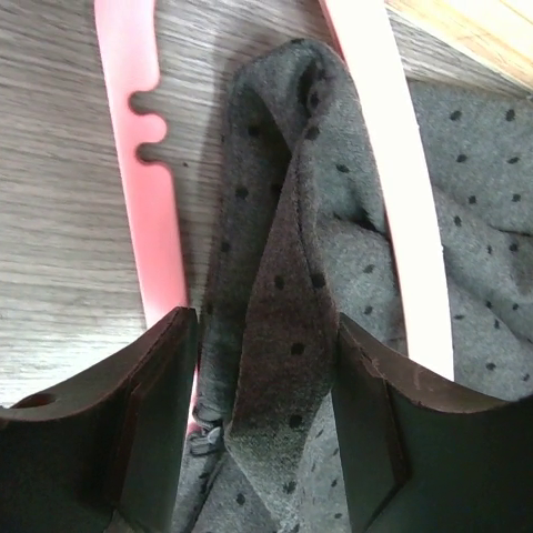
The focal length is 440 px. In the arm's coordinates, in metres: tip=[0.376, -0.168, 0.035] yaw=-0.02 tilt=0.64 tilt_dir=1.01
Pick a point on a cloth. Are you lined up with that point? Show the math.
Cloth: pixel (526, 174)
Where the gripper would land, going straight down: (260, 322)
Error right in the picture ≈ 0.121 m
Error up in the picture ≈ 0.043 m
Picture right, in the arm's axes = (cos(yaw), sin(yaw)) = (cos(-0.02), sin(-0.02)) = (1.000, -0.020)
Picture up, in the arm's axes = (-sin(yaw), cos(yaw)) = (0.020, 1.000)
Move = error right × picture right + error up × picture up = 0.121 × (1.000, -0.020) + 0.043 × (0.020, 1.000) = (0.122, 0.041) m
Goal = tip + move = (0.376, -0.168) + (0.122, 0.041) = (0.498, -0.127) m
Length of the move = √(0.122² + 0.041²) = 0.129 m
Lined up (within 0.02 m)? 0.129 ≥ 0.02, so no
